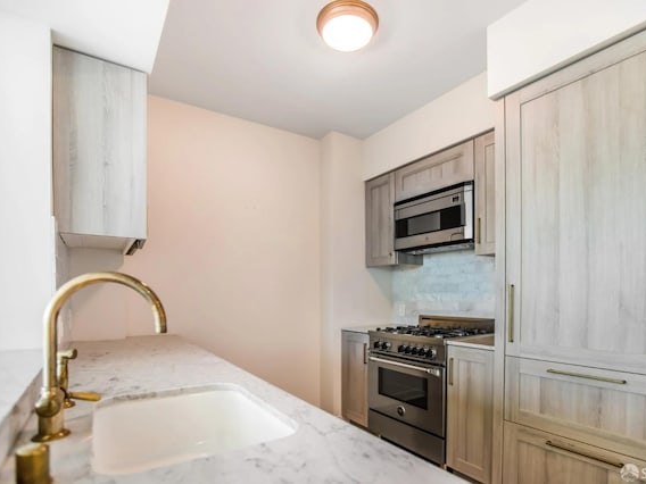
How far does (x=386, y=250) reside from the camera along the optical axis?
3203 mm

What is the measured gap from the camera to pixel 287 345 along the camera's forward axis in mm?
3207

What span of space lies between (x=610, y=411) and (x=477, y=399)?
65 centimetres

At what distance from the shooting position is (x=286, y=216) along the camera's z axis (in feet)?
10.8

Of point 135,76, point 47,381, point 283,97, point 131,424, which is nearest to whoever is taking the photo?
point 47,381

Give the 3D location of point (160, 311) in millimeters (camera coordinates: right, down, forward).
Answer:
(-308, 133, 723)

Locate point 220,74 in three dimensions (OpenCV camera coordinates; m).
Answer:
(-0.67, -1.09, 2.45)

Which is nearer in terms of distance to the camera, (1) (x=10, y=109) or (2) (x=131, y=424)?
(2) (x=131, y=424)

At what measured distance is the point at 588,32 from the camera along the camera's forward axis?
1.58 meters

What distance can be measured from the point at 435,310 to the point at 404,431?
3.25 ft

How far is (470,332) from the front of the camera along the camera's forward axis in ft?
8.34

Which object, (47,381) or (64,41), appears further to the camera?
(64,41)

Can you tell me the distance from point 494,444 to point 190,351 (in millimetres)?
1613

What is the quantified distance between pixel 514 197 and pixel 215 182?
2138 mm

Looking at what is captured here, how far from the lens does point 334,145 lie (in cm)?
335

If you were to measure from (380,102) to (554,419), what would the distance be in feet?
7.38

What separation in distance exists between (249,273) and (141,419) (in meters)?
2.01

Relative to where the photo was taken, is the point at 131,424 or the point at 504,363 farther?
the point at 504,363

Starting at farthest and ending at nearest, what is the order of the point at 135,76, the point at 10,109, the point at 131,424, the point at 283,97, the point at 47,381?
the point at 283,97 → the point at 135,76 → the point at 10,109 → the point at 131,424 → the point at 47,381

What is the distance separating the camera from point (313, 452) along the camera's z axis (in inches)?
27.9

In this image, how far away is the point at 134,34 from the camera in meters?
1.55

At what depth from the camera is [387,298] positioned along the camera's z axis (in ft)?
11.5

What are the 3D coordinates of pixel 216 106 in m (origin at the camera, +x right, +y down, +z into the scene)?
(-0.81, -1.04, 2.90)
